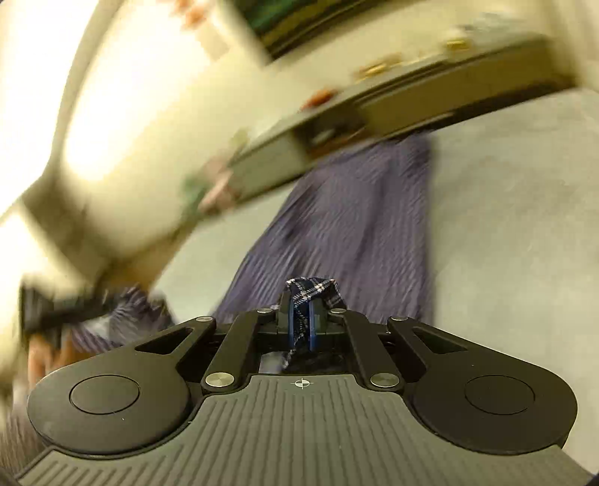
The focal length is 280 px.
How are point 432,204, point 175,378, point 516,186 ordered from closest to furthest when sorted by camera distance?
point 175,378 < point 516,186 < point 432,204

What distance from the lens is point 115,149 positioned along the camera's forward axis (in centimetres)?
244.4

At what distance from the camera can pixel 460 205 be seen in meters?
0.326

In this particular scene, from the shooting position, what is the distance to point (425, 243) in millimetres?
314

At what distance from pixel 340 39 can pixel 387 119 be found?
619 mm

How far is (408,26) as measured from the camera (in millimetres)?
1191

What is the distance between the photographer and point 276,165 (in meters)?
1.765

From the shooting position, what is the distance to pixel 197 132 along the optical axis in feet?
6.888

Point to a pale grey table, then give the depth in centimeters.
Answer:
(517,209), 26.0 centimeters

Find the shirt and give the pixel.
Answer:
(352,224)

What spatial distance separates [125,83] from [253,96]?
1.345 meters

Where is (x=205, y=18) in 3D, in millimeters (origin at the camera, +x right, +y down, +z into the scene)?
(-704, -1577, 1402)

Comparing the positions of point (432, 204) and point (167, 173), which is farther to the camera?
point (167, 173)

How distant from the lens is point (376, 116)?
1.359 metres

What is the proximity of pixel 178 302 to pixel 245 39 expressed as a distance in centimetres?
175.6

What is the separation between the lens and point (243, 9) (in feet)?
4.136

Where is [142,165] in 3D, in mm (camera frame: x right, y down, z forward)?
(-1714, -811, 2503)

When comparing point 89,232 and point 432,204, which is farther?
point 89,232

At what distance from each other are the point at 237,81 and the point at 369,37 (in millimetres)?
963
